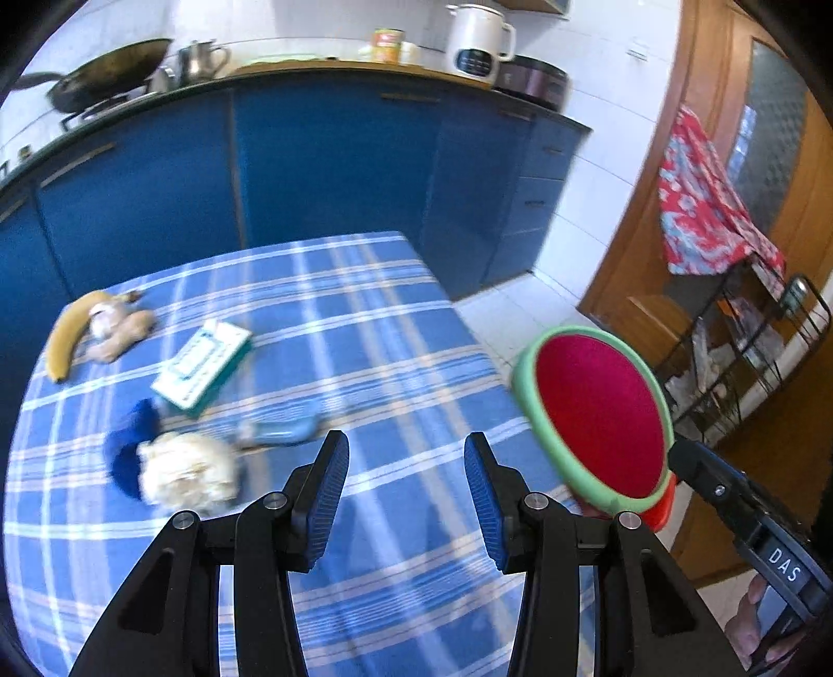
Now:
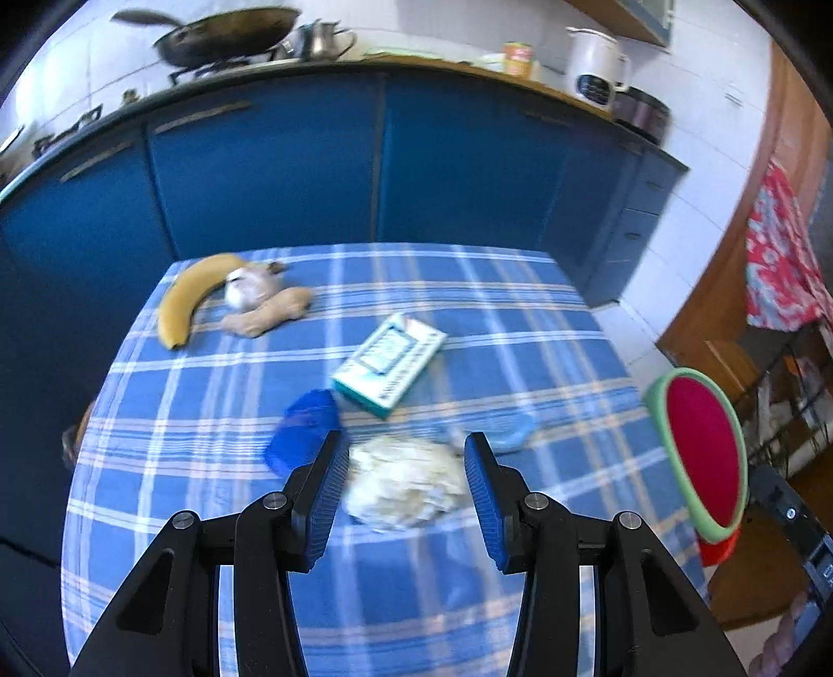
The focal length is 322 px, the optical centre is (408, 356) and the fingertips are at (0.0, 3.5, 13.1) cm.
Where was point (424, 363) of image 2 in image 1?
[225, 362]
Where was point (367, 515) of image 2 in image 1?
[156, 504]
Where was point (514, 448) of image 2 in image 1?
[301, 437]
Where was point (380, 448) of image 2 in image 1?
[159, 444]
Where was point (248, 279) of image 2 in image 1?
[105, 311]
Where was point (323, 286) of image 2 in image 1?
[166, 305]
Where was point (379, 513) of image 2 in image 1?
[163, 501]
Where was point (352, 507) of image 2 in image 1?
[147, 497]
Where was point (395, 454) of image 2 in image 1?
[168, 448]
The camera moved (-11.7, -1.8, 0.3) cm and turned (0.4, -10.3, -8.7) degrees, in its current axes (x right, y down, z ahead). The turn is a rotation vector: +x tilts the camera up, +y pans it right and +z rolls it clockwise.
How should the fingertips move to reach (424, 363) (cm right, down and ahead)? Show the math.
In image 1: (225, 362)
Lens distortion: too large to triangulate
Depth by eye ≈ 25.2 cm
Right of the camera = (x − centre x) × depth ÷ focal length = (424 − 408) × 25.2 ÷ 322 = 1.3 cm
Down from the camera = (y − centre y) × depth ÷ focal length = (363 − 356) × 25.2 ÷ 322 = 0.5 cm
From the fingertips = (right, down, depth) − fingertips = (1.3, 0.5, 25.2) − (0.0, 3.5, 13.1) = (1.3, -3.0, 12.1) cm
Is that point where the fingertips would close? no
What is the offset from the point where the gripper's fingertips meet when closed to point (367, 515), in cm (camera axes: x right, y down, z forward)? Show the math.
In image 1: (156, 504)
Lens distortion: too large to triangulate
Depth by eye ≈ 16.1 cm
Right of the camera ≈ -2.3 cm
Down from the camera ≈ 8.8 cm
From the fingertips = (right, down, depth) − fingertips = (-2.3, 8.8, 16.1) − (0.0, 3.5, 13.1) = (-2.3, 5.3, 3.0) cm
Is that point where the fingertips would close? no
